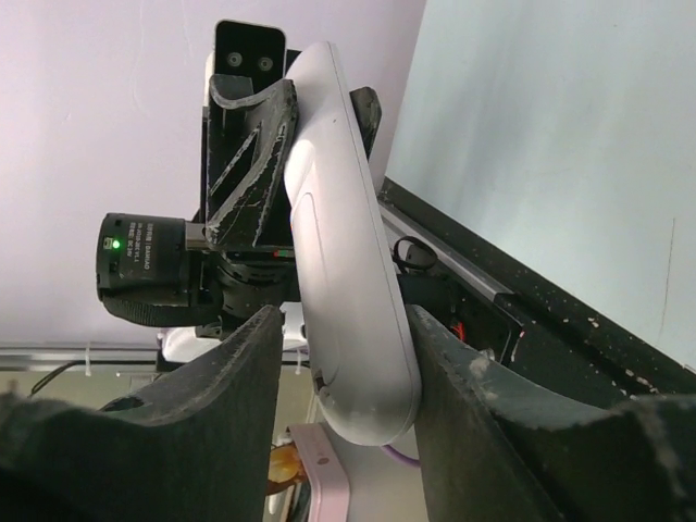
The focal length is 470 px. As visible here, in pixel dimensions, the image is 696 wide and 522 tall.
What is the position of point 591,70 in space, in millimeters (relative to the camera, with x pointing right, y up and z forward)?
(174, 137, 335)

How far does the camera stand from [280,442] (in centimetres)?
77.8

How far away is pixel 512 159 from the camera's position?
15.96 inches

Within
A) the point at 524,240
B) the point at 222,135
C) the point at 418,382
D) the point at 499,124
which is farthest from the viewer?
the point at 499,124

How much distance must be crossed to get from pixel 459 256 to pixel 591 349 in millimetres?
178

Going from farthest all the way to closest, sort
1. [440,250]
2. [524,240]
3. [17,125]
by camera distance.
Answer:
[17,125]
[440,250]
[524,240]

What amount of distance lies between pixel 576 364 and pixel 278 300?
0.207m

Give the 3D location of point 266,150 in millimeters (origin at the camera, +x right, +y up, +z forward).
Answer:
(-28, 38, 160)

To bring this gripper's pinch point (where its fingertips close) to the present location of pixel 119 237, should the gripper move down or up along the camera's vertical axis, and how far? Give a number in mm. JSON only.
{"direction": "up", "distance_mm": 31}

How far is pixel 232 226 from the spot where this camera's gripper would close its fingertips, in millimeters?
69

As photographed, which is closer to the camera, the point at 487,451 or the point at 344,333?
the point at 487,451

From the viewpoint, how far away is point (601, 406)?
29.7 cm

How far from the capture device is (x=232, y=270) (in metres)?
0.274

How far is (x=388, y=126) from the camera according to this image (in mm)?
706

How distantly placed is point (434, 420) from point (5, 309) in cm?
71.6

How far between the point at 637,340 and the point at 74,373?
690mm

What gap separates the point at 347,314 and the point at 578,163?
286 millimetres

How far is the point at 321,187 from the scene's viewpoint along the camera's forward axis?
0.463ft

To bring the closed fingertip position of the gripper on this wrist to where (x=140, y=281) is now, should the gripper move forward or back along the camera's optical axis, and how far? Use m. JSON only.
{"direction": "forward", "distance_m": 0.121}

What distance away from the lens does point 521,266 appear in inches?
15.24

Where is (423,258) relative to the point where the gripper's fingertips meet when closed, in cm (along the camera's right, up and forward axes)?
(8.4, 2.1, 36.1)

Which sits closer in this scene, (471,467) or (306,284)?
(471,467)

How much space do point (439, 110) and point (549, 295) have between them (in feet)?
0.876

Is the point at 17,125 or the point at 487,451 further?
the point at 17,125

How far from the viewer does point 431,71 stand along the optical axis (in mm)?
557

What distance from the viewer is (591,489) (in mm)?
45

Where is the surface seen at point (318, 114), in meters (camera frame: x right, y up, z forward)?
(-0.010, 0.048, 0.153)
